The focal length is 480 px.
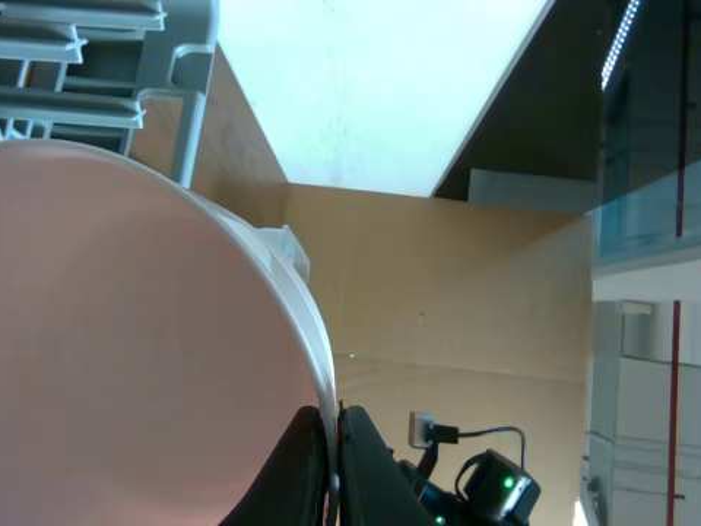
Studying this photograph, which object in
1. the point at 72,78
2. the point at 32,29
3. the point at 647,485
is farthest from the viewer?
the point at 647,485

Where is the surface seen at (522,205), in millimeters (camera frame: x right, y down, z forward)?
(409, -138, 1157)

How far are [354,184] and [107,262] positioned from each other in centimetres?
103.4

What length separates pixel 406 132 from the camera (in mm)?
803

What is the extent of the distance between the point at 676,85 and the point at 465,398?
6.410 ft

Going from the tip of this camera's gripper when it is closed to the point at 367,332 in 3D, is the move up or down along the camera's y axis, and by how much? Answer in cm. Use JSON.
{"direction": "down", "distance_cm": 13.0}

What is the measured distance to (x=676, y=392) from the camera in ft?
7.692

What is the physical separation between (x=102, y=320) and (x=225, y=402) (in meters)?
0.042

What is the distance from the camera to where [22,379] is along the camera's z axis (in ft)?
0.429

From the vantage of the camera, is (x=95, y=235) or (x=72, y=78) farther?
(x=72, y=78)

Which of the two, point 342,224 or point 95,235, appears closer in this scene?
point 95,235

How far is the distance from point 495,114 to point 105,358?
0.773 m

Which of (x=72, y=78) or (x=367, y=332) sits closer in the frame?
(x=72, y=78)

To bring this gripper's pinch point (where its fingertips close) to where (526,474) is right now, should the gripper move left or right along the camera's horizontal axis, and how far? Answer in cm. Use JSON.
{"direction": "right", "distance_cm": 20.7}

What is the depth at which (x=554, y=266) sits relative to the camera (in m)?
1.135

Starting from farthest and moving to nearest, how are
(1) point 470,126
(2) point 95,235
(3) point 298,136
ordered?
(3) point 298,136, (1) point 470,126, (2) point 95,235

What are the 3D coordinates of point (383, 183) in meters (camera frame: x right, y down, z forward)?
(0.074, -0.183, 1.103)

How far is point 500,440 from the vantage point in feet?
3.522

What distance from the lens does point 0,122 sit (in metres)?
0.226

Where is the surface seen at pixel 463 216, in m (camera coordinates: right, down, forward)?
(0.270, -0.110, 1.155)

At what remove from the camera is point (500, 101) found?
29.07 inches

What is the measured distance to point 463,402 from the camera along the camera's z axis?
43.28 inches

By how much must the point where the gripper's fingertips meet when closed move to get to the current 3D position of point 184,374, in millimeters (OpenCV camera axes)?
(-42, -2, 39)

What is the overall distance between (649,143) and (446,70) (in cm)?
216.4

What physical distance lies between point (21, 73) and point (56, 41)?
10.1 centimetres

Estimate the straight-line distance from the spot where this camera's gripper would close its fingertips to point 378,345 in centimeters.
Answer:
104.0

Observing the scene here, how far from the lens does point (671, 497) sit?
2338 millimetres
